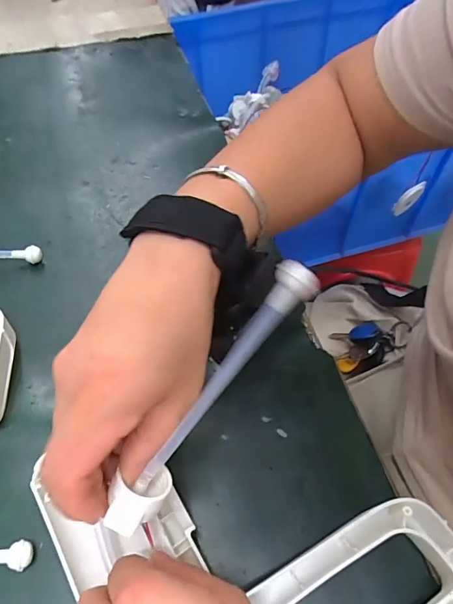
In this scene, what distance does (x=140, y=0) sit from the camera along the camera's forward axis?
0.602 m

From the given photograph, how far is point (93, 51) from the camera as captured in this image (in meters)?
0.535

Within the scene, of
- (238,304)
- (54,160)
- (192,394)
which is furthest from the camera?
(54,160)

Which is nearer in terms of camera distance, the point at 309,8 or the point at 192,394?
the point at 192,394

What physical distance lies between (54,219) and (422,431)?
363 millimetres

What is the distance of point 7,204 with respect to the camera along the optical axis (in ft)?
1.276

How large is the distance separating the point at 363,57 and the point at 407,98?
5.4 centimetres

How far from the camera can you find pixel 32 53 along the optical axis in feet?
1.741

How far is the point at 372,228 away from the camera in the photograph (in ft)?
2.230

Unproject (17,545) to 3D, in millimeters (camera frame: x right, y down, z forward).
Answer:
(-116, 135, 238)

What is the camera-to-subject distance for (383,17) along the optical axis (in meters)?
0.926

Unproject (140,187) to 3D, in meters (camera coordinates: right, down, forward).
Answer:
(-0.081, -0.108, 0.405)

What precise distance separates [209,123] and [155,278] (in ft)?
1.081

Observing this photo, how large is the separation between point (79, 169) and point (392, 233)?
1.694 feet

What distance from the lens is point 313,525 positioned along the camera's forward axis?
10.18 inches

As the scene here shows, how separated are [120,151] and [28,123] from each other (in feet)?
0.393

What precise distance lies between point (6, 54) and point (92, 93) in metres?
0.146

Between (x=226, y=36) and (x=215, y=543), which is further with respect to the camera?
(x=226, y=36)

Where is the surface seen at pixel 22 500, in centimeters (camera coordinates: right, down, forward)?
(-12.0, 11.6, 25.2)

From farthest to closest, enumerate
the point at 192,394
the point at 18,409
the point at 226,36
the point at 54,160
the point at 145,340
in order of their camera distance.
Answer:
the point at 226,36, the point at 54,160, the point at 18,409, the point at 192,394, the point at 145,340

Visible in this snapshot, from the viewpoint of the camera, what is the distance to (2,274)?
0.349 metres

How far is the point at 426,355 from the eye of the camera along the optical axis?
373mm

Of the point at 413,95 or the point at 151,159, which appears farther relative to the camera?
the point at 151,159
